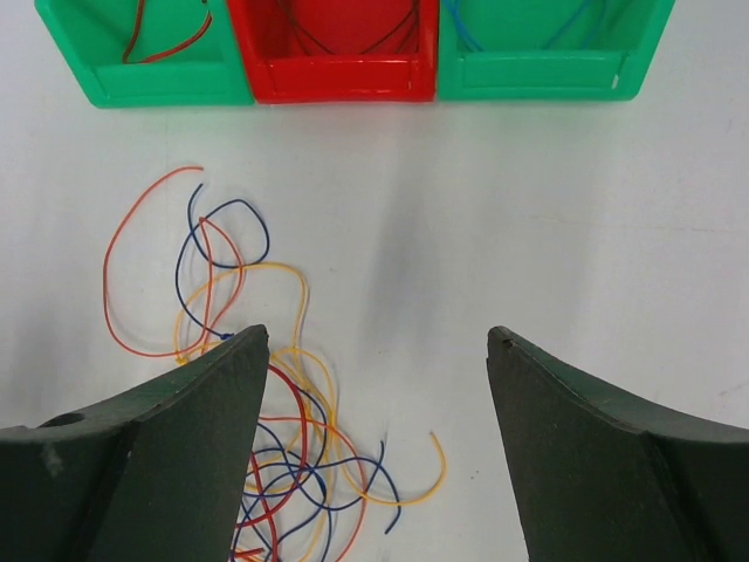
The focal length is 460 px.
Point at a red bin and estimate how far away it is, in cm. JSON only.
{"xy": [300, 46], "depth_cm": 32.7}
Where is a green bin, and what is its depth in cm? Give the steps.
Pixel: (570, 55)
Opposite edges: (440, 49), (654, 49)
Span in the image = 654 − 440 = 214 px
Physical span ≈ 12.0 cm
Distance = focal length × physical span / span in the image = 460 × 12.0 / 214 = 25.8 cm
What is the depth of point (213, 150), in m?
0.34
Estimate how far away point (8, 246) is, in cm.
35.7
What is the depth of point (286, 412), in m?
0.32
